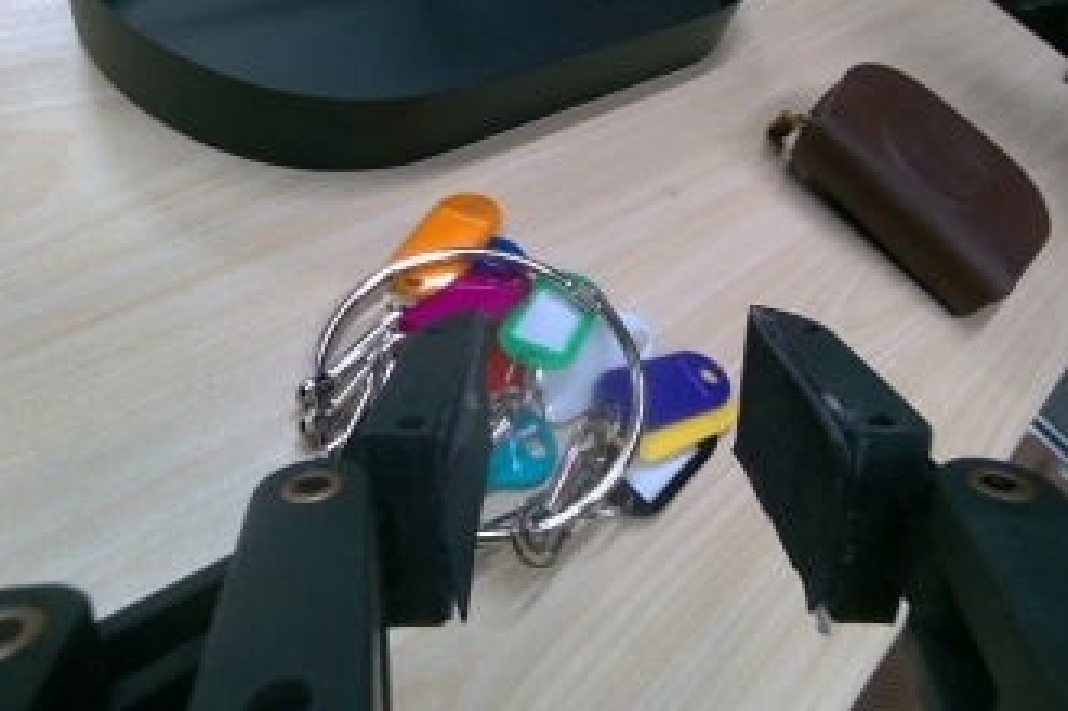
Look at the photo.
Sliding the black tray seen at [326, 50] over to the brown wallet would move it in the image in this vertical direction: down.
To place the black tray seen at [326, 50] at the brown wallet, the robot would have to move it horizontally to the right in the image.
